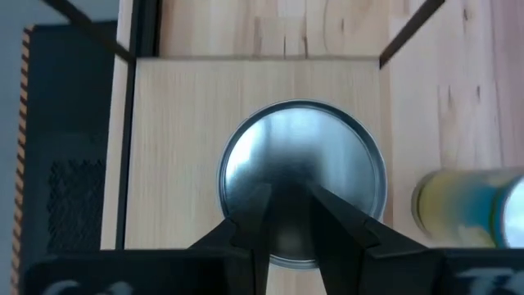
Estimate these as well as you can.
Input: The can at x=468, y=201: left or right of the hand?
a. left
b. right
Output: b.
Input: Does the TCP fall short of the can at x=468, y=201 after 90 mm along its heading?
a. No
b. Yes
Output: a.
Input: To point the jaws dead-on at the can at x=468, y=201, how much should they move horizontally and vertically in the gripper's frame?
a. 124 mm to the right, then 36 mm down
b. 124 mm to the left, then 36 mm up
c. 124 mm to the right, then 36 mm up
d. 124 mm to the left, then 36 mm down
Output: a.
